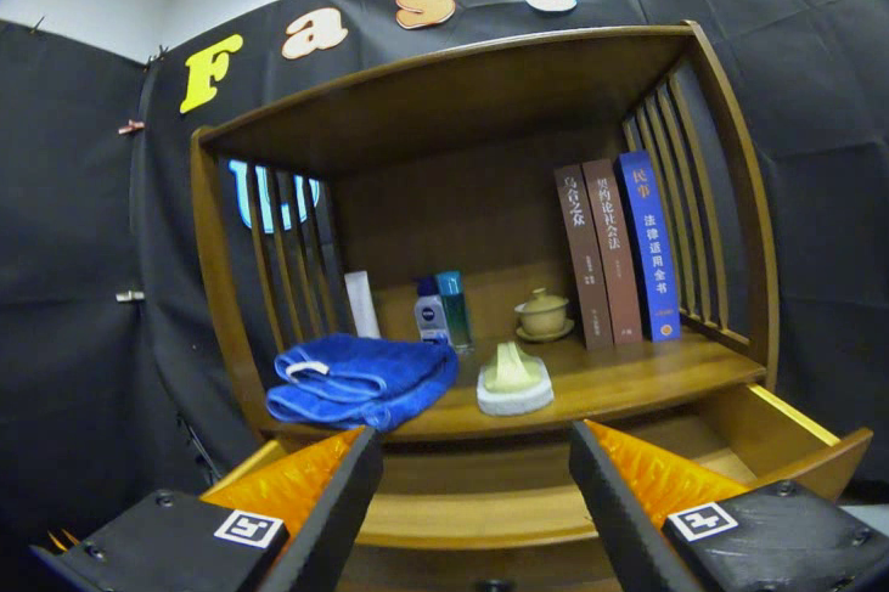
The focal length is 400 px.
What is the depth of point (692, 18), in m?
0.791
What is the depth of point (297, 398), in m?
0.371
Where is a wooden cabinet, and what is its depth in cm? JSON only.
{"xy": [479, 97], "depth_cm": 42.2}
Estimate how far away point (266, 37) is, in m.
1.025
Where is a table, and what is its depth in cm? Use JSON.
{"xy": [647, 379], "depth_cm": 35.9}
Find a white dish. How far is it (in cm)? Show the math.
Position in the image: (513, 382)
Edges: (476, 384), (547, 372)
Size in the image = √((547 − 476)² + (384 − 372)²) = 72 px
Physical size ≈ 7.0 cm
Depth = focal length × physical size / size in the image = 400 × 7.0 / 72 = 38.9 cm
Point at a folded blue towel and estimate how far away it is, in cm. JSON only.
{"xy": [359, 379], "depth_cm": 38.4}
